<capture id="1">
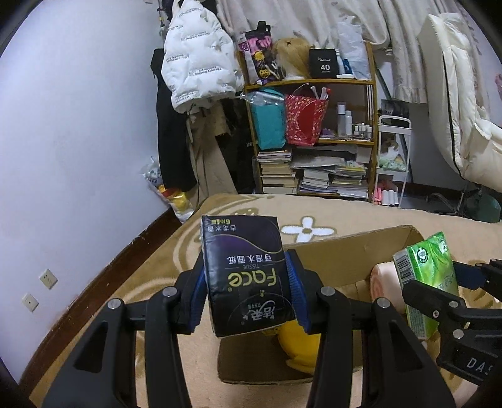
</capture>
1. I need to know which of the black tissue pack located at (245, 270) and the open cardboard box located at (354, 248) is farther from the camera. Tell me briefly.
It would be the open cardboard box.
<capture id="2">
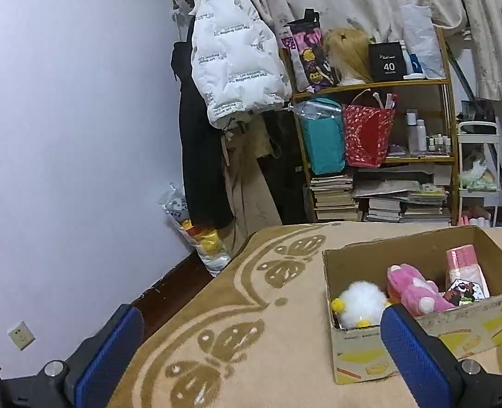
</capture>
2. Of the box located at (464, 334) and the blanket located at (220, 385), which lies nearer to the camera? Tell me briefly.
The box, it seems.
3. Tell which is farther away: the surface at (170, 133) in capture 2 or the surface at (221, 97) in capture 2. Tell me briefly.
The surface at (170, 133) in capture 2 is further.
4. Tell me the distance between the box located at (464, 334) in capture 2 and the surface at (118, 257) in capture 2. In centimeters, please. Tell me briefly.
approx 120.8 cm
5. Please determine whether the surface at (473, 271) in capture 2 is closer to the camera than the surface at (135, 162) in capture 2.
yes
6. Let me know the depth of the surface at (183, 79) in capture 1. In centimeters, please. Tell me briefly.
It's 62.8 cm away.
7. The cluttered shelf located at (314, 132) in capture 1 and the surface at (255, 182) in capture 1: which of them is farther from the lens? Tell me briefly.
The surface at (255, 182) in capture 1 is deeper.
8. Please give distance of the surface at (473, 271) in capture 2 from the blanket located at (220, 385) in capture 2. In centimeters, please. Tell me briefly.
It comes to 36.8 cm.
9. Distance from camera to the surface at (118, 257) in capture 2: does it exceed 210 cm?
no
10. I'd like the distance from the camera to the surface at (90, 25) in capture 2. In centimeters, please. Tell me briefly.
Close to 93.0 cm.
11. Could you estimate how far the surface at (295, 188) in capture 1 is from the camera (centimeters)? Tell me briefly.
It's 111.8 cm away.
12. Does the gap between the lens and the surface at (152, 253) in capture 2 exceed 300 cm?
no
